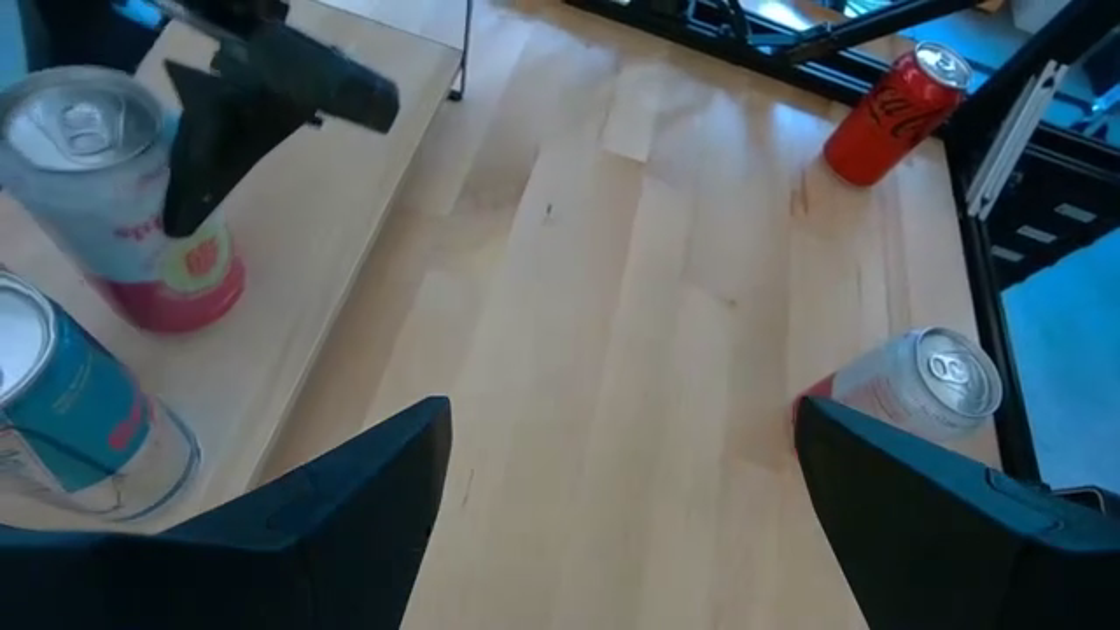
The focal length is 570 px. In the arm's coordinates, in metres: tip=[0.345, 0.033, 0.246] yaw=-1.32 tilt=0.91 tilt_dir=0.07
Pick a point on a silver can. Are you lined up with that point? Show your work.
Silver can: pixel (923, 384)
Where the gripper would land if it went straight down: (482, 576)
Error right in the picture: about 0.220 m
Error up in the picture: about 0.088 m
Picture right, in the arm's axes = (cos(yaw), sin(yaw)) = (cos(-1.32), sin(-1.32)) = (0.248, -0.969)
Picture up, in the arm's axes = (-sin(yaw), cos(yaw)) = (0.969, 0.248)
Move = error right * picture right + error up * picture up = 0.220 * (0.248, -0.969) + 0.088 * (0.969, 0.248) = (0.140, -0.191) m
Goal = tip + move = (0.345, 0.033) + (0.140, -0.191) = (0.485, -0.158) m
Distance to move = sqrt(0.140^2 + (-0.191)^2) = 0.237 m
Lined up (within 0.02 m)? 0.237 >= 0.02, so no
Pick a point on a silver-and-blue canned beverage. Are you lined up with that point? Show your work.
Silver-and-blue canned beverage: pixel (98, 452)
Where the gripper would land if it went straight down: (482, 576)
Error right in the picture: about -0.150 m
Error up in the picture: about 0.021 m
Picture right, in the arm's axes = (cos(yaw), sin(yaw)) = (cos(-1.32), sin(-1.32)) = (0.248, -0.969)
Picture up, in the arm's axes = (-sin(yaw), cos(yaw)) = (0.969, 0.248)
Move = error right * picture right + error up * picture up = -0.150 * (0.248, -0.969) + 0.021 * (0.969, 0.248) = (-0.017, 0.151) m
Goal = tip + move = (0.345, 0.033) + (-0.017, 0.151) = (0.328, 0.184) m
Distance to move = sqrt((-0.017)^2 + 0.151^2) = 0.152 m
Lined up (within 0.02 m)? 0.152 >= 0.02, so no
